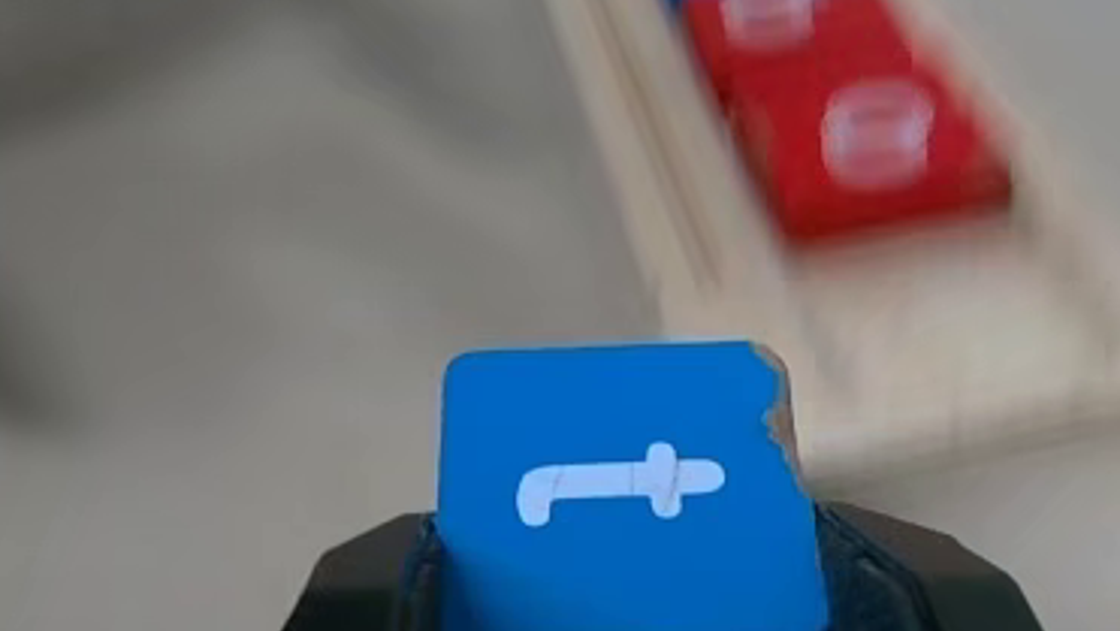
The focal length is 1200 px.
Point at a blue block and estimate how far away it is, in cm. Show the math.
Pixel: (623, 502)
Endpoints: (439, 529), (813, 513)
Size in the image = √((813 − 439)² + (529 − 513)²) = 374 px
True size ≈ 3.0 cm
Depth = focal length × true size / size in the image = 1200 × 3.0 / 374 = 9.6 cm
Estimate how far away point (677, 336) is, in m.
0.142
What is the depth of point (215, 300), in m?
0.168
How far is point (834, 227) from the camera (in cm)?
15.0
